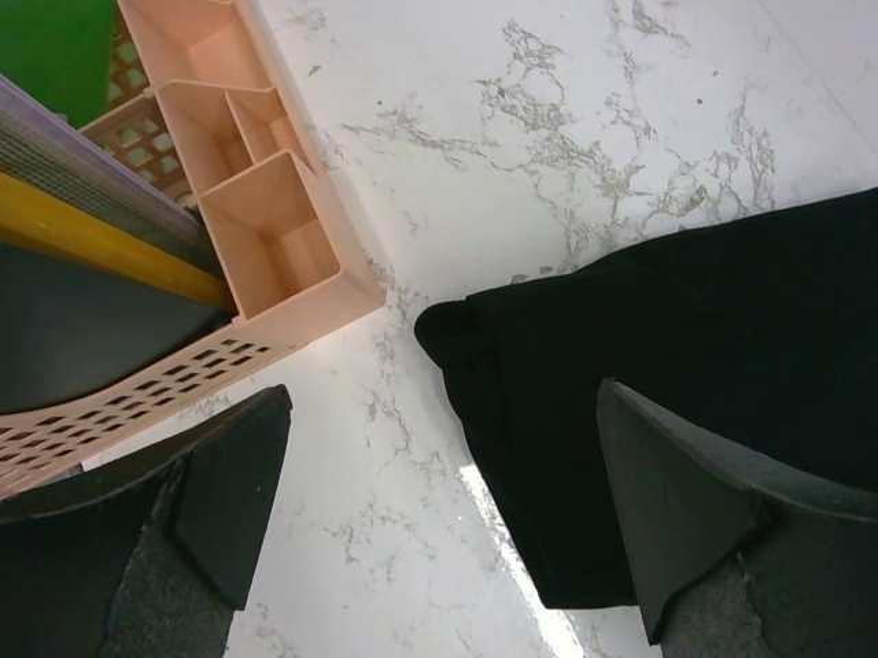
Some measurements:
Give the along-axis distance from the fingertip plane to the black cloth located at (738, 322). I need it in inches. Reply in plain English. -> Counting only the direction the gripper points, the black cloth located at (738, 322) is ahead of the jaw tips by 4.6 in.
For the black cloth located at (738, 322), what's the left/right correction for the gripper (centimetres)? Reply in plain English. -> Measured sideways from the fingers, the position of the black cloth located at (738, 322) is 16.9 cm right.
